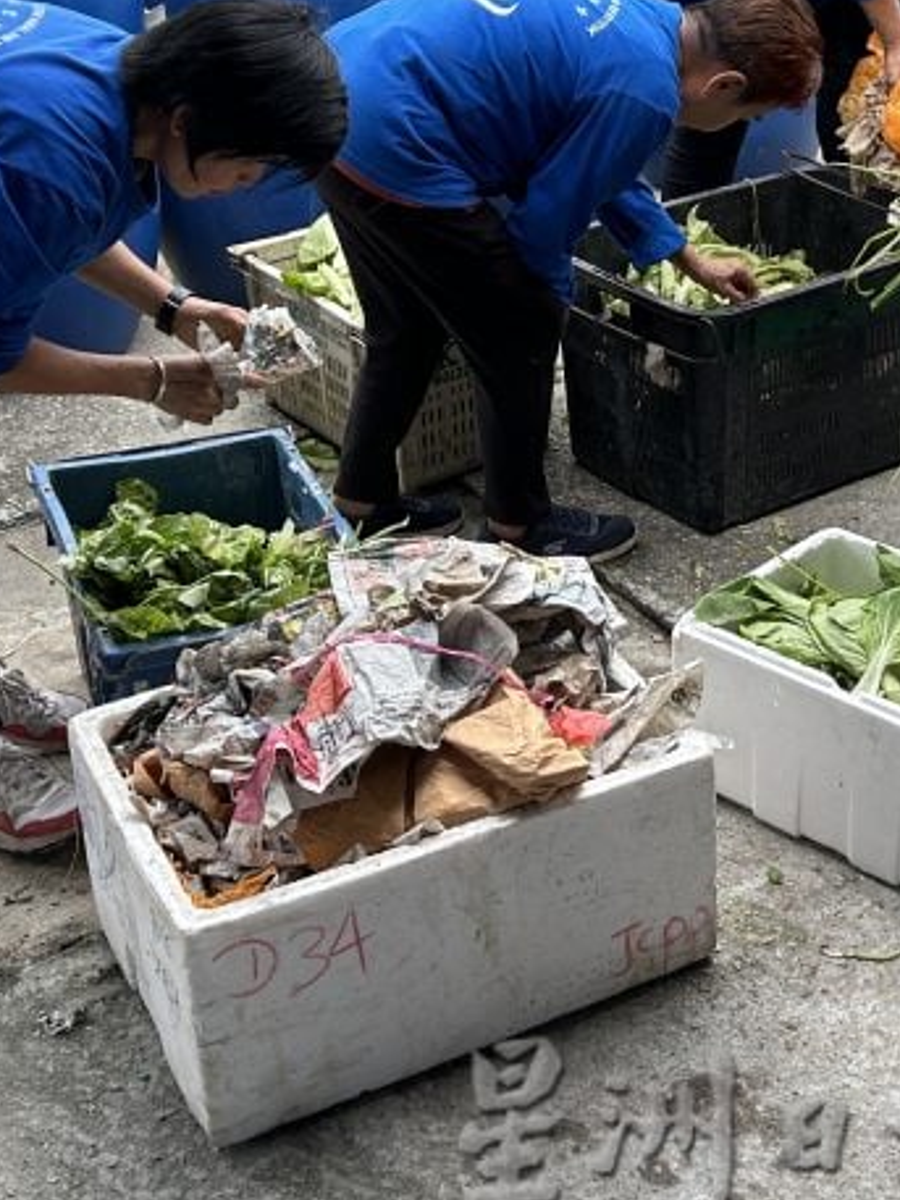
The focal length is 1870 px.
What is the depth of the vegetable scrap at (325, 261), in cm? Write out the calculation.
Opposite edges: (319, 217), (358, 322)
True size ≈ 26.6 cm
Size in the image = sqrt((358 - 319)^2 + (322 - 217)^2) = 112 px
Depth = focal length * true size / size in the image = 1870 * 26.6 / 112 = 444.1 cm
